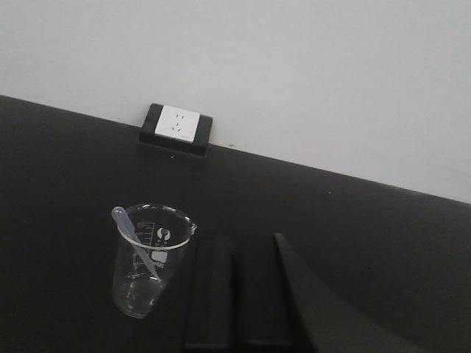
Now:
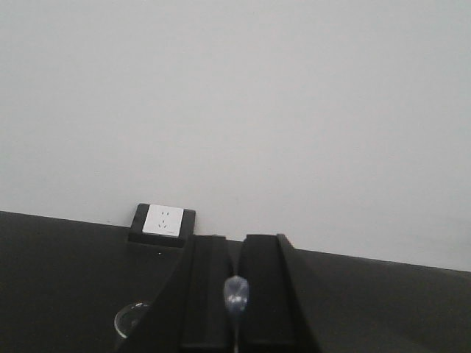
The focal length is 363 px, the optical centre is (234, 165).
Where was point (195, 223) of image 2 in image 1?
[211, 130]
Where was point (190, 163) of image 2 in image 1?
[211, 62]
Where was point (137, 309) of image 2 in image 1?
[144, 210]
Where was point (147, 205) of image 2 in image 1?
[160, 106]
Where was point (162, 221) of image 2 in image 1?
[176, 124]
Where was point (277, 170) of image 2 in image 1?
[308, 80]
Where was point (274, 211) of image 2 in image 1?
[299, 126]
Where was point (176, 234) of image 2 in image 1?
[191, 140]
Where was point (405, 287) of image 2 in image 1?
[428, 219]
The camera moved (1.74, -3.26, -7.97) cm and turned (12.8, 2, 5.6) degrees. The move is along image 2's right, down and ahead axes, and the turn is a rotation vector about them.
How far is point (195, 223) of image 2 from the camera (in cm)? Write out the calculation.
Match in image 1: (211, 130)
Lens distortion: small
Without the rotation = (211, 130) rotated by (-12.8, -2, -5.6) degrees = (199, 214)
Shift in y = 214 - 223 = -9 px, too small to triangulate
Depth by eye: about 96.1 cm
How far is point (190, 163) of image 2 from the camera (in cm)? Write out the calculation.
Match in image 1: (211, 62)
Lens distortion: small
Without the rotation = (211, 62) rotated by (-12.8, -2, -5.6) degrees = (194, 149)
Shift in y = 149 - 163 = -14 px
Pixels from centre = 149 - 165 = -16 px
Depth = (focal length * move down - pixels from centre * move ahead) / shift = (363 * (-3.26) - (-16) * (-7.97)) / (-14) = (-1183.38 - 127.52) / (-14) = -1310.9 / (-14) = 93.6 cm
